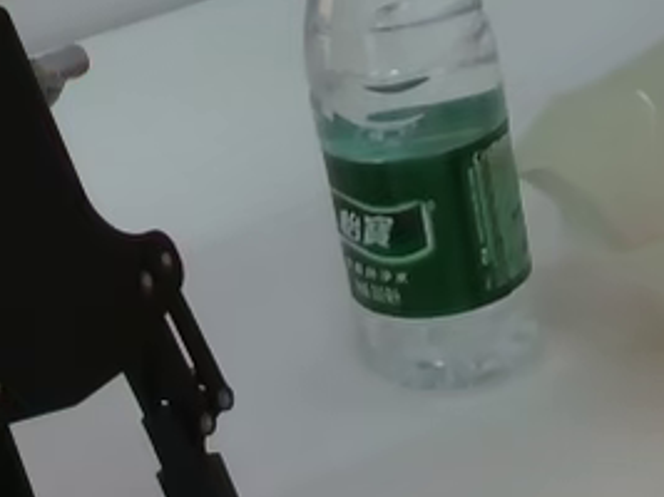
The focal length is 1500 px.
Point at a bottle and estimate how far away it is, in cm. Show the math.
Position in the image: (401, 55)
Opposite edges: (318, 120), (501, 85)
Size in pixels = √((501 − 318)² + (120 − 85)²) = 186 px
Real size ≈ 5.6 cm
Distance = focal length × real size ÷ size in pixels = 1500 × 5.6 ÷ 186 = 45.2 cm
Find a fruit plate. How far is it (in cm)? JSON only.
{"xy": [627, 150], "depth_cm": 53.0}
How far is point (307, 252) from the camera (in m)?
0.59
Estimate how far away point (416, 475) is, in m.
0.43
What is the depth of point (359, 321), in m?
0.49
